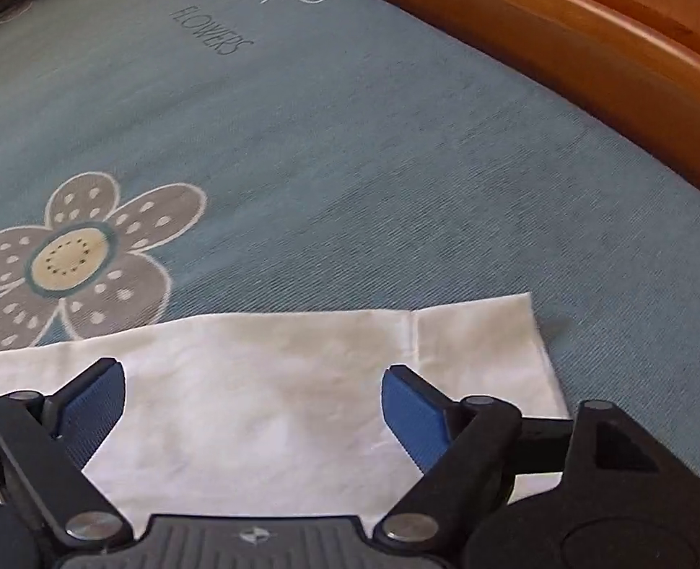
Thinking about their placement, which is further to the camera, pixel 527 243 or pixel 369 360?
pixel 527 243

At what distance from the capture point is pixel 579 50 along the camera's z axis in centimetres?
28.7

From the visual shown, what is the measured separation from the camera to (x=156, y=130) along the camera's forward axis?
1.071 ft

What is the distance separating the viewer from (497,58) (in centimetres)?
35.1

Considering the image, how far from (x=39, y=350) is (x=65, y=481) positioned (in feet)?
0.628

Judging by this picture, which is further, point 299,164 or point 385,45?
point 385,45

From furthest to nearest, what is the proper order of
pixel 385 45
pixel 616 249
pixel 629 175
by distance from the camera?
pixel 385 45 > pixel 629 175 > pixel 616 249

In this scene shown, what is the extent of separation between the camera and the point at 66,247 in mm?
270

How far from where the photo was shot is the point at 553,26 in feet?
0.959

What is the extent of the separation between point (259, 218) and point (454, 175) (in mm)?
102

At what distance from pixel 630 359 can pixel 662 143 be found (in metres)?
0.148

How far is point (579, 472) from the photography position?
7.0 cm

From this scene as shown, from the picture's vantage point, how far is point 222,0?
17.70 inches

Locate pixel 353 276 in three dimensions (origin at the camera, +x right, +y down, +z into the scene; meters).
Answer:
(0.001, -0.004, 0.235)

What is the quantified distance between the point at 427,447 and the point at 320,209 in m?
0.170

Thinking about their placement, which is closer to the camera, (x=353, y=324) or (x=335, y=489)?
(x=335, y=489)

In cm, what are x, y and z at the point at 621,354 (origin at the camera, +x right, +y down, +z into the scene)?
(11.2, 2.9, 19.9)

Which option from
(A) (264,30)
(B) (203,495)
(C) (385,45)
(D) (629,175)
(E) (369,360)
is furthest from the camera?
(A) (264,30)

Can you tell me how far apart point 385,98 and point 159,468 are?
0.245m

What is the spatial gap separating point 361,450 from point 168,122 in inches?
10.01

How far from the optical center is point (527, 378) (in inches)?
7.67

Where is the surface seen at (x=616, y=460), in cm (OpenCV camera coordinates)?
(4.7, 3.0, 8.1)

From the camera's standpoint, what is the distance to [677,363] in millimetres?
192
